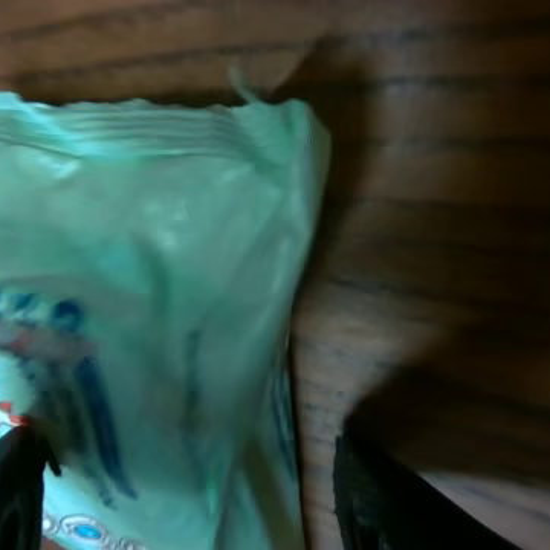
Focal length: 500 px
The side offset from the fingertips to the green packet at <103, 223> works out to 1.5 centimetres left.
